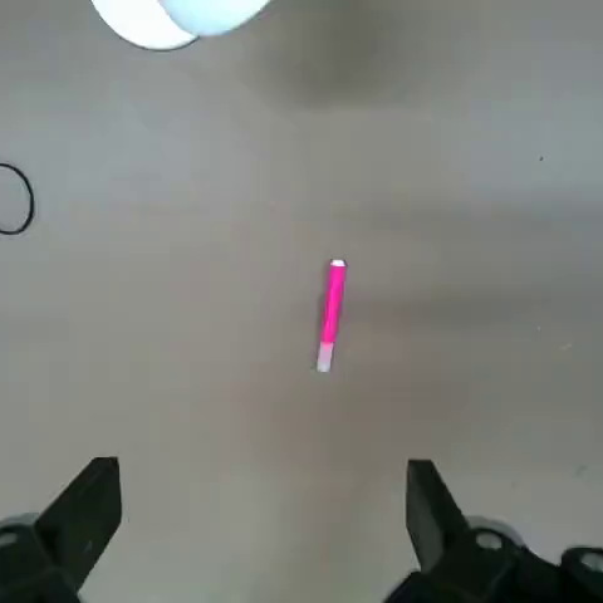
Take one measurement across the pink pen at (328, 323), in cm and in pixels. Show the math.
Real span ≈ 13.3 cm
Edge pixels: (322, 371), (338, 260)
Apparent span = sqrt((338 - 322)^2 + (371 - 260)^2) = 112 px
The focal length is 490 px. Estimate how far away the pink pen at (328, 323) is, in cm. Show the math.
Distance = focal length * real span / apparent span = 490 * 13.3 / 112 = 58.2 cm
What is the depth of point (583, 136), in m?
0.52
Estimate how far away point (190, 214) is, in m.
0.55
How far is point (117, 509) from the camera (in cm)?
13.7
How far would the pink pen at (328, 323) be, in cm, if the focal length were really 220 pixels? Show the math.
Distance = focal length * real span / apparent span = 220 * 13.3 / 112 = 26.1 cm
